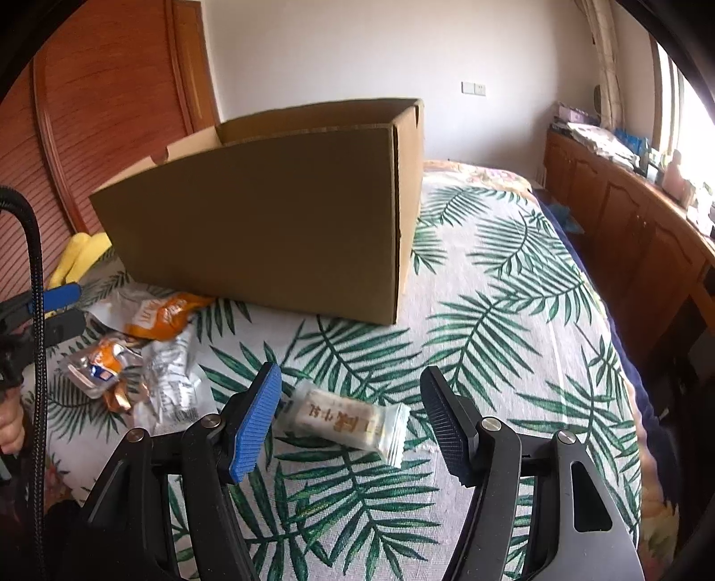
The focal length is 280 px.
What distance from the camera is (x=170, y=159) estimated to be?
0.867ft

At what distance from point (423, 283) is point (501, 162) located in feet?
6.671

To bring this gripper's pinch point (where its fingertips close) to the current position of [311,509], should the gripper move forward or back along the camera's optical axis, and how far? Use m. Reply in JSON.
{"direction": "back", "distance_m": 0.029}

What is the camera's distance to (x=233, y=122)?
0.315 metres

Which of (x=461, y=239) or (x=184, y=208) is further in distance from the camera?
(x=461, y=239)

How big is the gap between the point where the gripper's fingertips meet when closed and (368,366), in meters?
0.031

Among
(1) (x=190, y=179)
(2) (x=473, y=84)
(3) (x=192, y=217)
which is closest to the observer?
(1) (x=190, y=179)

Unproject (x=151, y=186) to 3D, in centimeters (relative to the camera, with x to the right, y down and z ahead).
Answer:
(-13.3, -7.4, 13.8)

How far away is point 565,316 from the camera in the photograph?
0.531 feet

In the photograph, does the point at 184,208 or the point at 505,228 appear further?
the point at 505,228

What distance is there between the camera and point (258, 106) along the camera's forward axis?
164.9 centimetres

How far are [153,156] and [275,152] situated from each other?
113.5cm

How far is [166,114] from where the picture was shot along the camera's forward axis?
0.779m

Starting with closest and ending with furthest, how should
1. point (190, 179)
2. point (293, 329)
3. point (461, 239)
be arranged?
point (190, 179) < point (293, 329) < point (461, 239)

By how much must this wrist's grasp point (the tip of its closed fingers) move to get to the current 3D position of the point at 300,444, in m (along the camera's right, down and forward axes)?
(-0.027, 0.040, -0.003)

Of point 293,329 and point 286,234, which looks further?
point 293,329

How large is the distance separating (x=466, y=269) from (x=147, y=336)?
0.842ft

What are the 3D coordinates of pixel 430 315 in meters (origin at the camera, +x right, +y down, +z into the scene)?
(0.054, 0.012, 0.181)

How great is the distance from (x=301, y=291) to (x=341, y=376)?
5.9cm

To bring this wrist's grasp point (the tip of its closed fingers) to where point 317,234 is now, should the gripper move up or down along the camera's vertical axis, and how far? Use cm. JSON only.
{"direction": "up", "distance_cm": 6.8}

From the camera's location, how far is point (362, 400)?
0.466 feet

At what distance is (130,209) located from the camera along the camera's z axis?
161 mm

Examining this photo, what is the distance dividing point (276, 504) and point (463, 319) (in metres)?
0.159

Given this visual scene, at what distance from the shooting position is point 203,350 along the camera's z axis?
17.6cm

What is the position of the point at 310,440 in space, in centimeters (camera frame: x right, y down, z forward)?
(-2.1, 7.4, 12.7)

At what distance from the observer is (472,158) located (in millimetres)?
1685

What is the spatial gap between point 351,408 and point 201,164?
14.8 cm
